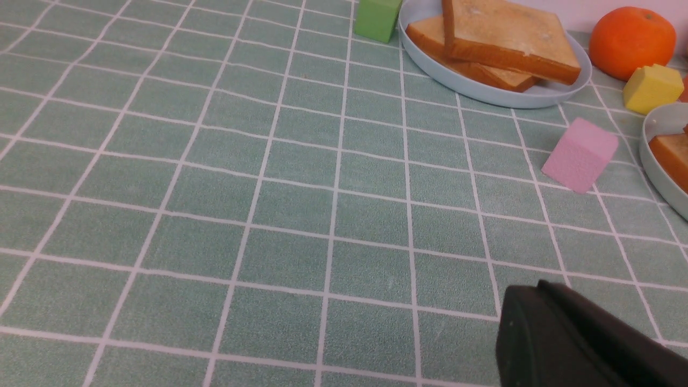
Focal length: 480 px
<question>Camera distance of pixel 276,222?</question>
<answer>28.7 cm</answer>
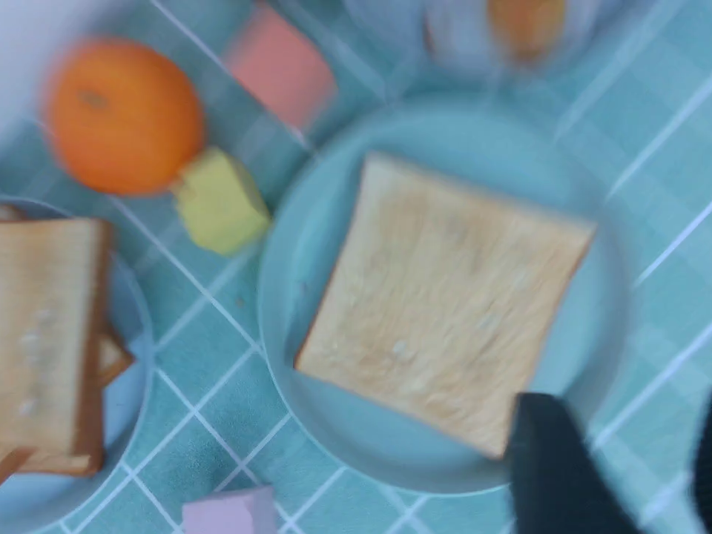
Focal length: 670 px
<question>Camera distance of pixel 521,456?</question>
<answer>10.4 cm</answer>
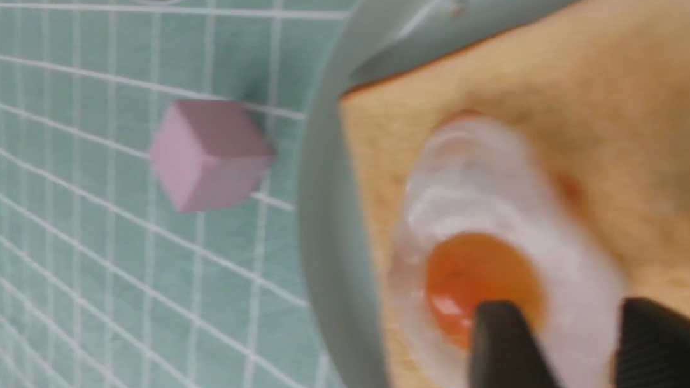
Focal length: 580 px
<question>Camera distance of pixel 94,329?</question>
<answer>40.9 cm</answer>
